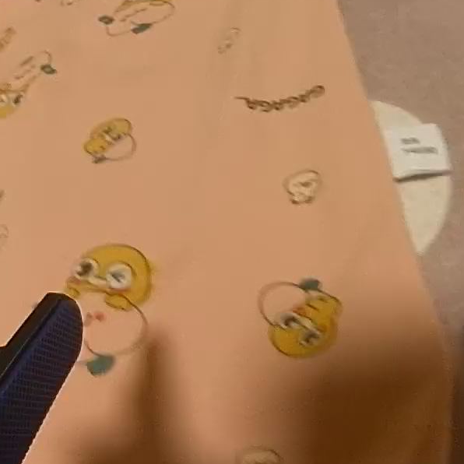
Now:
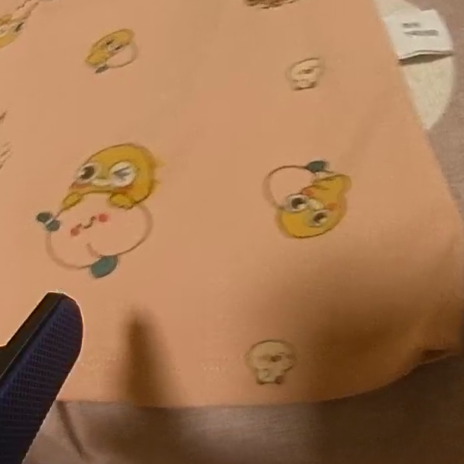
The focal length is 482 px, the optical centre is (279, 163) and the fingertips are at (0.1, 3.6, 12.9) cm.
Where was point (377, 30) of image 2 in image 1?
[375, 145]
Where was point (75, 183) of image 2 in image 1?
[72, 277]
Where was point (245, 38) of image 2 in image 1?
[244, 144]
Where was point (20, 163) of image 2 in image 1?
[17, 248]
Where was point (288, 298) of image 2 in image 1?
[278, 407]
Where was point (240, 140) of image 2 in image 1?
[236, 252]
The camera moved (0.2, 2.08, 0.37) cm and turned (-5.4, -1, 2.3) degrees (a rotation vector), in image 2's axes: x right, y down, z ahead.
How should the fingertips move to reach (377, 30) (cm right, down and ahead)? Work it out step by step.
Same point in image 1: (375, 145)
Lens distortion: small
Without the rotation = (375, 145) rotated by (5.4, 1, -2.3) degrees = (383, 95)
Disparity in y = 95 - 30 = 65 px
Pixels from centre = 95 - 163 = -68 px
Depth = (focal length * move down - pixels from centre * move ahead) / disparity = (482 * 2.08 - (-68) * 0.37) / 65 = (1002.56 - (-25.16)) / 65 = 1027.72 / 65 = 15.8 cm
Right of the camera ~ 3.3 cm
Down from the camera ~ -4.5 cm
From the fingertips = (right, down, depth) - fingertips = (3.3, -4.5, 15.8) - (0.1, 3.6, 12.9) = (3.2, -8.1, 2.9) cm
Between the fingers? no
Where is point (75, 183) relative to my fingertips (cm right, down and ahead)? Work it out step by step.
Same point in image 1: (72, 277)
Lens distortion: too large to triangulate
Depth by eye ~ 15.4 cm
Right of the camera ~ -7.0 cm
Down from the camera ~ 0.7 cm
From the fingertips = (right, down, depth) - fingertips = (-7.0, 0.7, 15.4) - (0.1, 3.6, 12.9) = (-7.1, -2.9, 2.5) cm
Between the fingers? no
